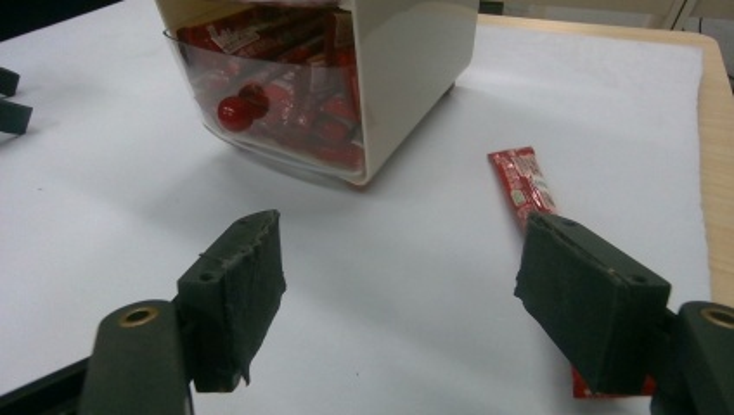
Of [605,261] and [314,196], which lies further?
[314,196]

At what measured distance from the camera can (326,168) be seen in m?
0.198

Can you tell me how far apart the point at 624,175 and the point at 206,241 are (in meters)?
0.236

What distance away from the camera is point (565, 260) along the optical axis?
0.261ft

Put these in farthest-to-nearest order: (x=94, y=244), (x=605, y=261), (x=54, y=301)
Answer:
(x=94, y=244) > (x=54, y=301) > (x=605, y=261)

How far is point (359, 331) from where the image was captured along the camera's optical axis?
0.157 meters

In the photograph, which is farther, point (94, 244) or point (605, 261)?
point (94, 244)

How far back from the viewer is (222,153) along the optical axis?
0.257 metres

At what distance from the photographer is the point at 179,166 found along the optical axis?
0.249 metres

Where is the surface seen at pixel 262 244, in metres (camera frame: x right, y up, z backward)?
(-0.023, -0.008, -0.081)

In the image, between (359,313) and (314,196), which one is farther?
(314,196)

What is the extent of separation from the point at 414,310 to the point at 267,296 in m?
0.093

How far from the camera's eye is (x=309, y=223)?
0.203 m

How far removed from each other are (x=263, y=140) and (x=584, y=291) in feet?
0.560

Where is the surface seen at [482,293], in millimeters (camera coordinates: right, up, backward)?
(51, -38, -166)

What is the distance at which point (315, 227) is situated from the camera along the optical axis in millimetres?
201

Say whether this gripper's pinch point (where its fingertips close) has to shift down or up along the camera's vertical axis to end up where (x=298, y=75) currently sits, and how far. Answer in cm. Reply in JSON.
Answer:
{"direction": "up", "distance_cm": 6.6}

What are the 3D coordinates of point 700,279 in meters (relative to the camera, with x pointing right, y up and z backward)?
(0.146, -0.032, -0.164)

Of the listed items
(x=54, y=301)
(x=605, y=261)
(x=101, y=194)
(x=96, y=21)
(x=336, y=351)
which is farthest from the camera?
(x=96, y=21)

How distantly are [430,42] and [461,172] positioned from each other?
0.075m

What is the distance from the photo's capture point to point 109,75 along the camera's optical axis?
1.197ft

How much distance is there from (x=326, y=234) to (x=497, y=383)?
0.342 feet

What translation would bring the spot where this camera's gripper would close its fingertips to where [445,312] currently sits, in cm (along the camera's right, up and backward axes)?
(2.5, -3.8, -4.9)

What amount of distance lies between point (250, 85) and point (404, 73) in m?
0.077

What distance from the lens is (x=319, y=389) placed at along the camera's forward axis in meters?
0.142

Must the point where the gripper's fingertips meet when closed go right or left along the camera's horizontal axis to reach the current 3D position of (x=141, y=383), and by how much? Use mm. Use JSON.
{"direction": "left", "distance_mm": 39}

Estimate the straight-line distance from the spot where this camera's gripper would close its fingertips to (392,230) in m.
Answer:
0.084
